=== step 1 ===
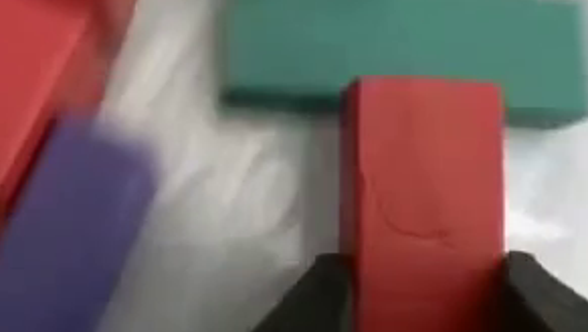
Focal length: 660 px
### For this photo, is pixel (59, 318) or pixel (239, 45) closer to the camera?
Pixel (59, 318)

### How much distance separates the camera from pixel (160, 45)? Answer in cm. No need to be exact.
13cm

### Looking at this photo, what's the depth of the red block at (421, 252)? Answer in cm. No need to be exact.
10cm

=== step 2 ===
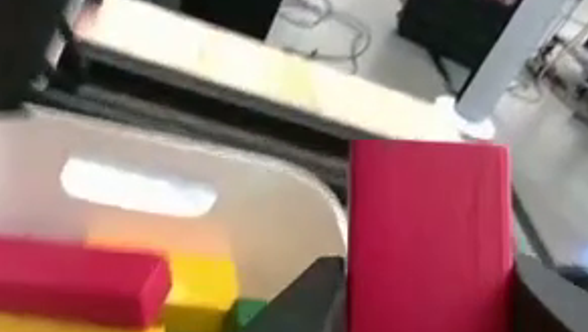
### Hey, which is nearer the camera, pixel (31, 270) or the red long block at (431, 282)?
The red long block at (431, 282)

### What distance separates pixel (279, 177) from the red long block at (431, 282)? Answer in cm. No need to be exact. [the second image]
17cm

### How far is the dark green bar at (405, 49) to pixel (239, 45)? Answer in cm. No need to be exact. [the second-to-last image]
3cm

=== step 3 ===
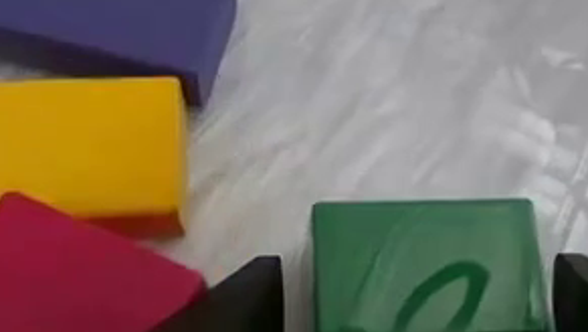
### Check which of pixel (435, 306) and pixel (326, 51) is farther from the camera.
Pixel (326, 51)

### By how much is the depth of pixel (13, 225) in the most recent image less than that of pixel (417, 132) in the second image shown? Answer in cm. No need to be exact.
43cm

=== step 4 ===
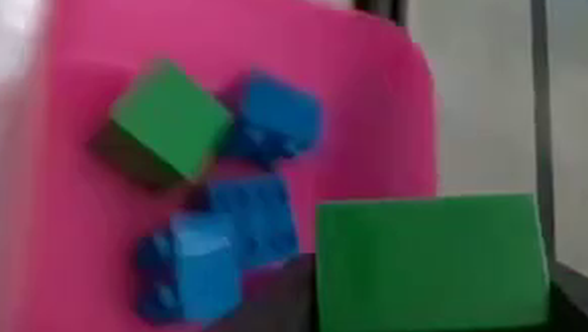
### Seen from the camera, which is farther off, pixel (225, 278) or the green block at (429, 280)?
Pixel (225, 278)

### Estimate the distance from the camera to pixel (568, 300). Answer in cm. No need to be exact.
8cm

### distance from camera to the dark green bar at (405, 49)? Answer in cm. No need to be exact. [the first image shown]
12cm

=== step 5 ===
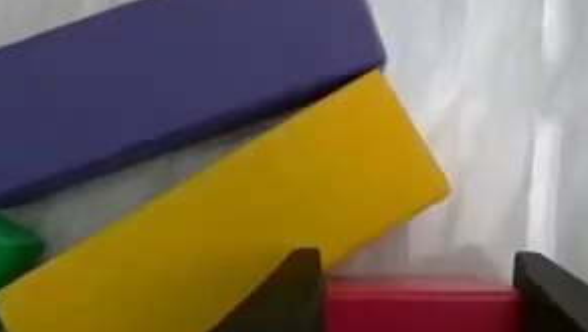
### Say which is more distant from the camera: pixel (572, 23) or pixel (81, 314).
Pixel (572, 23)

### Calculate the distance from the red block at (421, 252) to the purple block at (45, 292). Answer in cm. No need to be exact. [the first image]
5cm

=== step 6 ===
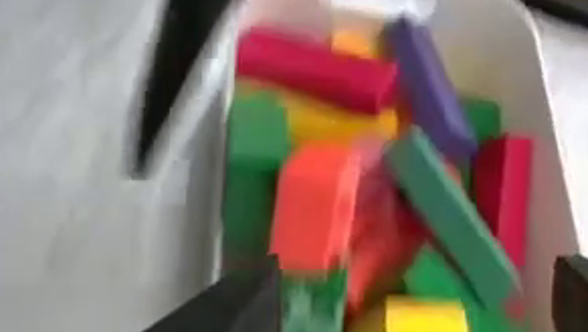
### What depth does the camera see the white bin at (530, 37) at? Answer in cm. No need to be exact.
30cm

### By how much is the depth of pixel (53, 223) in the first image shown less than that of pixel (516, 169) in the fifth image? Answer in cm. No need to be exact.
3cm

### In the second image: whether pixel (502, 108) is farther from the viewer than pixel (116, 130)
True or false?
True

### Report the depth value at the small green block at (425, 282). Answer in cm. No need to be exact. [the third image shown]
9cm

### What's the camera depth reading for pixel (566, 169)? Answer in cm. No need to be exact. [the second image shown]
290cm

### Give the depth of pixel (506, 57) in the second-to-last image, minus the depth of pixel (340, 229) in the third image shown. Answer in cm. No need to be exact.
4cm

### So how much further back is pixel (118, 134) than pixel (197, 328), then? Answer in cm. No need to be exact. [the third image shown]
3cm

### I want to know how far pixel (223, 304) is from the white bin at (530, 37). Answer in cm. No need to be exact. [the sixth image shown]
26cm

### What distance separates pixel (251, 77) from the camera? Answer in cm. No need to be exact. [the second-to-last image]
11cm

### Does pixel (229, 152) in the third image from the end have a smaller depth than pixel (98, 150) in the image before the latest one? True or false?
False

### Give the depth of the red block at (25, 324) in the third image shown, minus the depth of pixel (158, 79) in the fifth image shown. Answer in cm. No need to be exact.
-3cm

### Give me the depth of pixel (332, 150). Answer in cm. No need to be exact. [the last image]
22cm

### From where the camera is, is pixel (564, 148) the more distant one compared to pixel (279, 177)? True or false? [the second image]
True

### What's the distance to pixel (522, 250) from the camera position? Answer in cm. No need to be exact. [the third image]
9cm

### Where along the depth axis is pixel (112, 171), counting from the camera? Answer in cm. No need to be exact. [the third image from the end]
23cm

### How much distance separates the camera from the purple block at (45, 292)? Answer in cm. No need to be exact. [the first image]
9cm

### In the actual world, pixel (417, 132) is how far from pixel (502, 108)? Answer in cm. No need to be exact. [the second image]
284cm

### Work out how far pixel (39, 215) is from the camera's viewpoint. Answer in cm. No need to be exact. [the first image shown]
10cm

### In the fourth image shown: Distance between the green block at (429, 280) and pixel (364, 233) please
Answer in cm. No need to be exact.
1cm

